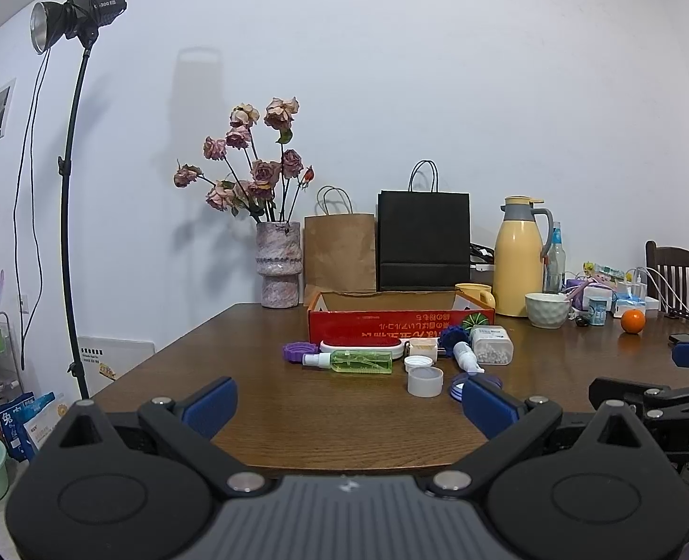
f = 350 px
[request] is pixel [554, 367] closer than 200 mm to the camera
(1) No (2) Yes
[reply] 1
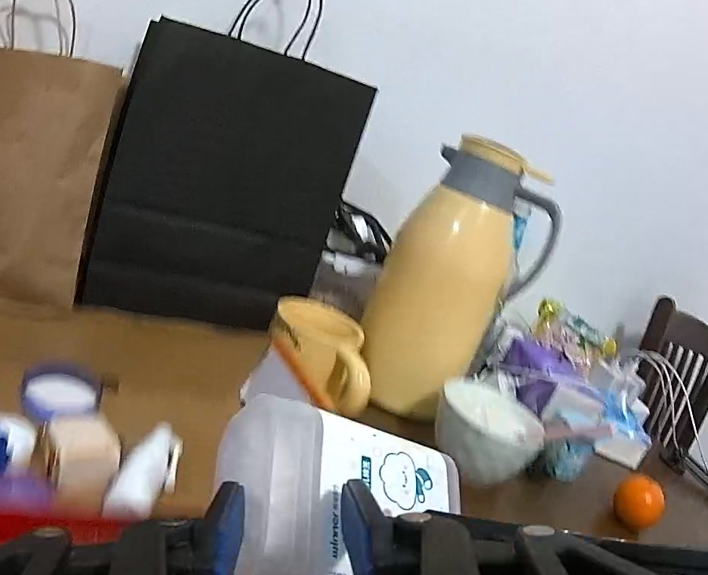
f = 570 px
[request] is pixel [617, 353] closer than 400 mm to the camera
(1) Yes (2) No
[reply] 2
